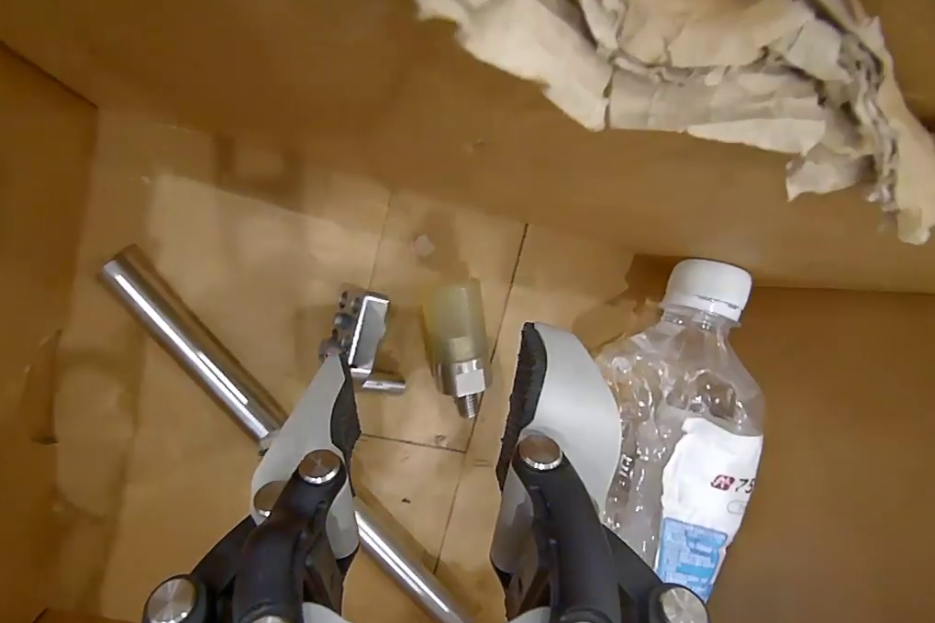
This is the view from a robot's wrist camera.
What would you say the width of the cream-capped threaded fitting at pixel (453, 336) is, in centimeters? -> 2.5 cm
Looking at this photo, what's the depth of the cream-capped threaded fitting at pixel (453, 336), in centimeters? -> 17.6 cm
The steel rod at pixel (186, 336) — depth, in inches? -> 6.6 in
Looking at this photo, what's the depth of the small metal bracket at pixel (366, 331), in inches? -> 6.6 in
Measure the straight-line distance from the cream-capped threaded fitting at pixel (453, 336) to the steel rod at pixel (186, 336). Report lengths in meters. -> 0.101 m
